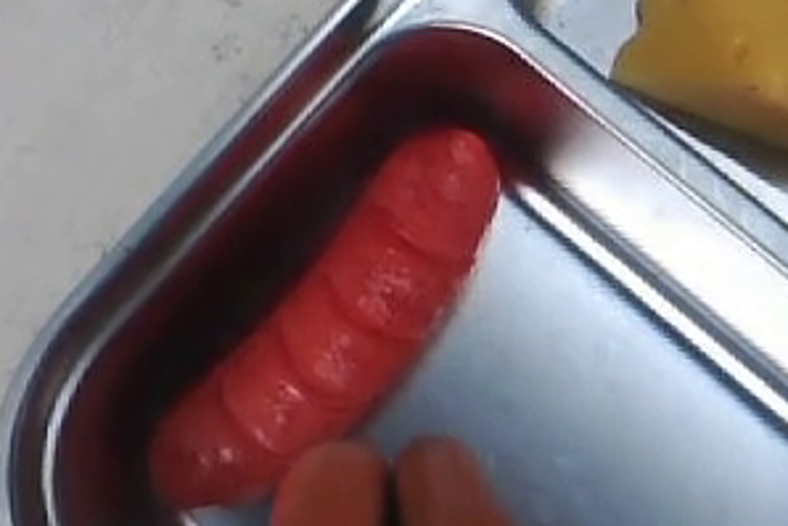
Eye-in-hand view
Operator: Estimate the physical length of the sausage at (345, 334) from the picture. In inches, please. Round it.
Robot: 4in
Operator: Can I get the width of the sausage at (345, 334)? In inches, please. Round it.
Robot: 1in
